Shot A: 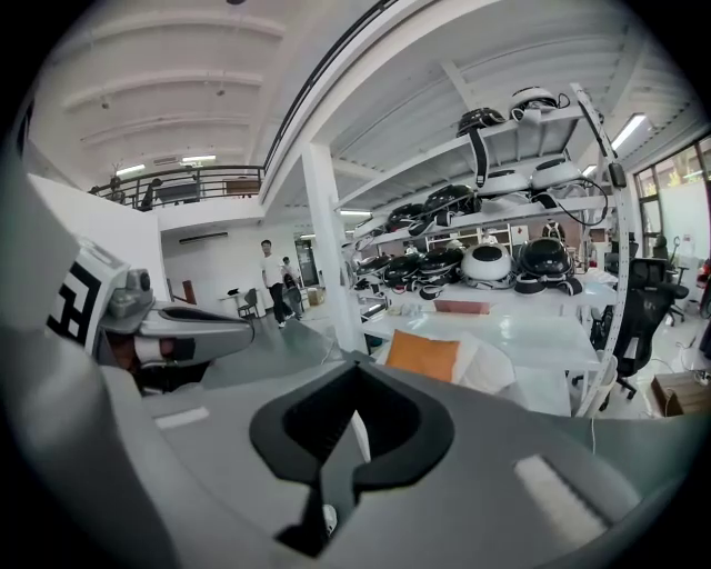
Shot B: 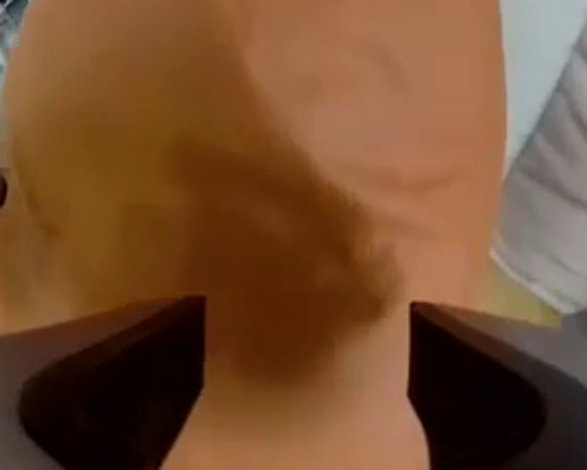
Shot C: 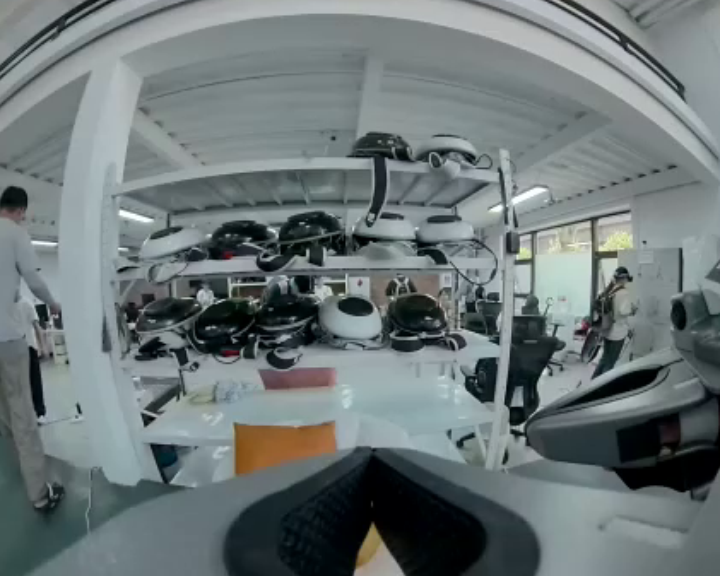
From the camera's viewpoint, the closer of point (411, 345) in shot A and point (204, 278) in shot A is point (411, 345) in shot A.
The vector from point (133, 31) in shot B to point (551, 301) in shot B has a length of 1.1 feet.
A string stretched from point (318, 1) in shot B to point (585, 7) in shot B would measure 0.6 feet.
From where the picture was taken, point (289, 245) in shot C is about 3.6 feet away.
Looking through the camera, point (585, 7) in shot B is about 0.4 feet away.
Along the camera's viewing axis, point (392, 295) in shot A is 4.0 feet out.
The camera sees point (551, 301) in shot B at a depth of 0.8 feet.
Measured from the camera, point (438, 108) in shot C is 6.7 feet away.
